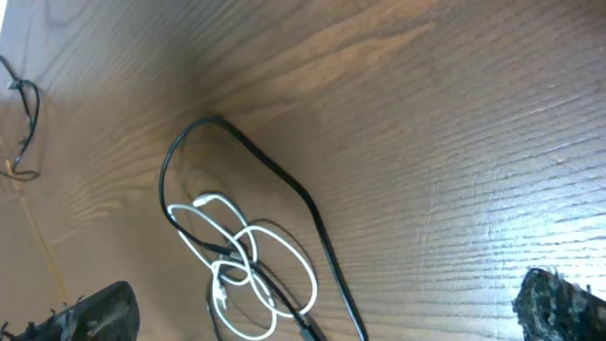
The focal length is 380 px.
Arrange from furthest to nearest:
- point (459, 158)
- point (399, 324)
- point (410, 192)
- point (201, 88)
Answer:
point (201, 88), point (399, 324), point (410, 192), point (459, 158)

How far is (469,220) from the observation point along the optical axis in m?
0.202

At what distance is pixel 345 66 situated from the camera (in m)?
0.227

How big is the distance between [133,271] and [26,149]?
0.389 m

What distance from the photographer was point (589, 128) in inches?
6.15

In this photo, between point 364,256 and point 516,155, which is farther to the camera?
point 364,256

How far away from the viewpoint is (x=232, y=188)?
13.22 inches

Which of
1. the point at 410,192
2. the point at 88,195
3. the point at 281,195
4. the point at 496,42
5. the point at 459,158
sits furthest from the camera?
the point at 88,195

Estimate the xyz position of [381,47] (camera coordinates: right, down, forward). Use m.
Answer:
(0.044, -0.068, 0.209)

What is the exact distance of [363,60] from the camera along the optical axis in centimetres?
21.8

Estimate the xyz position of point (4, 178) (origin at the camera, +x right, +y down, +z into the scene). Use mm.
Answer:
(-653, 18, 848)

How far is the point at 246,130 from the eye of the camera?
0.303 meters

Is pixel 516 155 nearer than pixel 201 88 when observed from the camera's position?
Yes

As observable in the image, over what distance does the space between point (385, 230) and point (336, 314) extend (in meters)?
0.094

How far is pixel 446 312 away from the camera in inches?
8.95

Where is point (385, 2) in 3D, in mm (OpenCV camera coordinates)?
(44, -89, 201)

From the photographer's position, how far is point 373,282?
0.259 m

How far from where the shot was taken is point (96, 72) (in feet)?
1.466

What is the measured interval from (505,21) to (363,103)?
8.6 cm

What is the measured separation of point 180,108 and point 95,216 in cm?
33.5

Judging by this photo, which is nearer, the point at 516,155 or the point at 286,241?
the point at 516,155

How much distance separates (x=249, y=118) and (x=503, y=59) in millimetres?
183

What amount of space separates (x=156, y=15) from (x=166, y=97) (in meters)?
0.072
